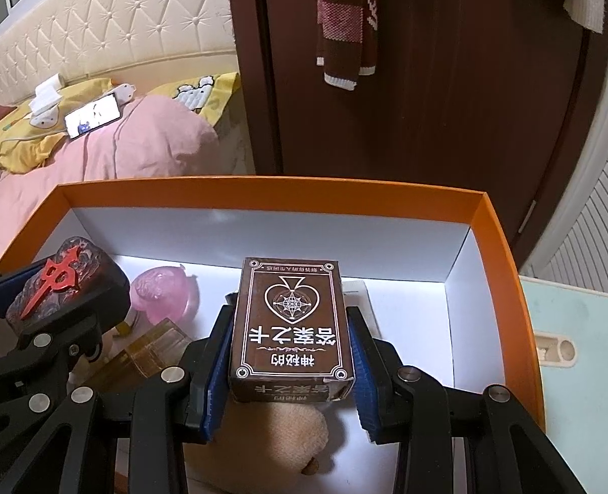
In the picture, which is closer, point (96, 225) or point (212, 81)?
point (96, 225)

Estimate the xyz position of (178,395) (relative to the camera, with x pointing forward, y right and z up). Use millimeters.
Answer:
(71, -33, -40)

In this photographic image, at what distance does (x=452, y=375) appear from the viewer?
0.426 ft

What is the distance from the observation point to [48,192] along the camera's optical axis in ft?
1.435

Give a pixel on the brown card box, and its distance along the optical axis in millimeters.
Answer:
[292, 333], 102 millimeters

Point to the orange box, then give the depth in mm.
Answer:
(506, 283), 93 mm

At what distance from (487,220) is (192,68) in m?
0.736

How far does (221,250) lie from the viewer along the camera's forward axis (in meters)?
0.169

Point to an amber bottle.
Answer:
(143,351)

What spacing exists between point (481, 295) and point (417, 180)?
63.7cm

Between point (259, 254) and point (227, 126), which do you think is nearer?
point (259, 254)

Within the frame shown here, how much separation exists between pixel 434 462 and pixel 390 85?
2.087 feet

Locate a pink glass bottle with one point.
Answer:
[166,298]

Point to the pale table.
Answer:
[602, 353]

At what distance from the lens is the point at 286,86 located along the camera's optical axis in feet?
2.015

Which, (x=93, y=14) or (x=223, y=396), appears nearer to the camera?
(x=223, y=396)

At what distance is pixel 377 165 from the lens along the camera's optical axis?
700mm

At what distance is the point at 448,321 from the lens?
0.492ft

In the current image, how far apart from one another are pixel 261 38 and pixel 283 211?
1.880ft

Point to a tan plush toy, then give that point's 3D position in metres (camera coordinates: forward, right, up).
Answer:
(269, 449), at (0.088, -0.011, -0.068)

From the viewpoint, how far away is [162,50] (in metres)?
0.592

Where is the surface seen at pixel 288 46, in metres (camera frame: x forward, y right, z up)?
(0.543, -0.026, 0.411)

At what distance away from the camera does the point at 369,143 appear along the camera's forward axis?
0.664 meters
